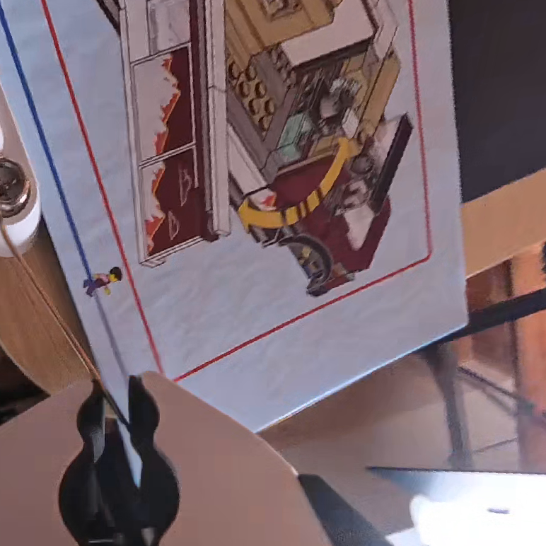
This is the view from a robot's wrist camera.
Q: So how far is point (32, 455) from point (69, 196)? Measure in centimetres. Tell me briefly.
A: A straight line from point (32, 455) to point (69, 196) would be 6.3cm long.
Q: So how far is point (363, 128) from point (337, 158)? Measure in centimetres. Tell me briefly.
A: A straight line from point (363, 128) to point (337, 158) would be 1.0cm long.
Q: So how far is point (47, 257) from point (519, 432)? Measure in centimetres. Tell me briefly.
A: A straight line from point (47, 257) to point (519, 432) would be 484.7cm long.
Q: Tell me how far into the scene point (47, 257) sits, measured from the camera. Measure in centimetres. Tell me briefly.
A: Relative to the camera, point (47, 257) sits at a depth of 13.4cm.
